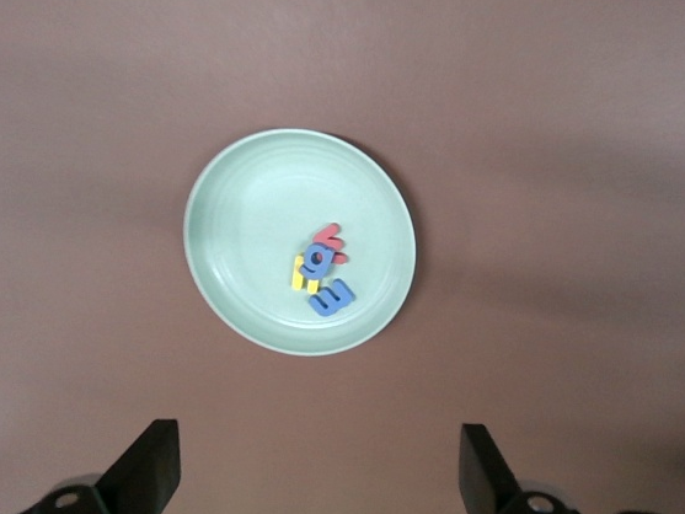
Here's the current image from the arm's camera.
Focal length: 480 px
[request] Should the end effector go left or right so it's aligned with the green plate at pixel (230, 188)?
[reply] Left
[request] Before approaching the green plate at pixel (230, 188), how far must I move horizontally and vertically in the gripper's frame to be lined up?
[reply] 9.4 centimeters left / 10.8 centimeters up
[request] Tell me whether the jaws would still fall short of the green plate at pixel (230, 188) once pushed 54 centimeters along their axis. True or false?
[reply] False
